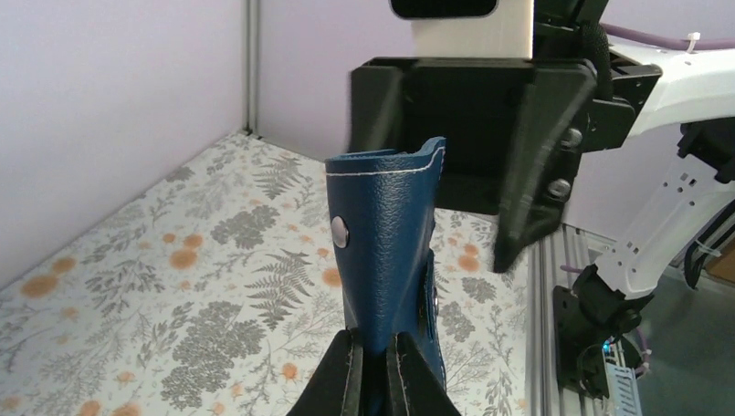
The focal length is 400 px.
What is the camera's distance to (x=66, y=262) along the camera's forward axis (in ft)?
1.868

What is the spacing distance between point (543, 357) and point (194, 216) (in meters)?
0.616

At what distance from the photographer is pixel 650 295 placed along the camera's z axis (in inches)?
20.21

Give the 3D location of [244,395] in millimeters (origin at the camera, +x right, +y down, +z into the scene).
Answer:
(-150, 227, 475)

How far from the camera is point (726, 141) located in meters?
0.388

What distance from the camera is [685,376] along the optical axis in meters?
0.614

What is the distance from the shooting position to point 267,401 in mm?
474

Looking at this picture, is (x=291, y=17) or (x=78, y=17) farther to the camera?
(x=291, y=17)

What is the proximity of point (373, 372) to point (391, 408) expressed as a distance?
0.022 metres

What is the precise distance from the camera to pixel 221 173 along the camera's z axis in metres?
0.794

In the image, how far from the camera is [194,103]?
30.12 inches

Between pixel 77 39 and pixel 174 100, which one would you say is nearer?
pixel 77 39

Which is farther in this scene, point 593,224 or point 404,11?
point 593,224

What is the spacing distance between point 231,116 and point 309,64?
21.8 cm

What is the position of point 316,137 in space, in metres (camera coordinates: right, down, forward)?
(-0.122, -0.168, 0.942)

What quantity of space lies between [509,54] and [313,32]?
28.65 inches

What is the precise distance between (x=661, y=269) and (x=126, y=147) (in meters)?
0.799

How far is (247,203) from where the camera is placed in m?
0.739

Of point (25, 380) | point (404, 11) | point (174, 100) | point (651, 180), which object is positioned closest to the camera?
point (404, 11)

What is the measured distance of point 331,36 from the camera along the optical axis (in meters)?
0.802

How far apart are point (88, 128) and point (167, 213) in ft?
0.592

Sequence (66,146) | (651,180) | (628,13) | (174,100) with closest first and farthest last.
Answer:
(66,146)
(628,13)
(174,100)
(651,180)

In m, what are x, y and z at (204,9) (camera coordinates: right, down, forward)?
(-0.291, -0.353, 0.699)
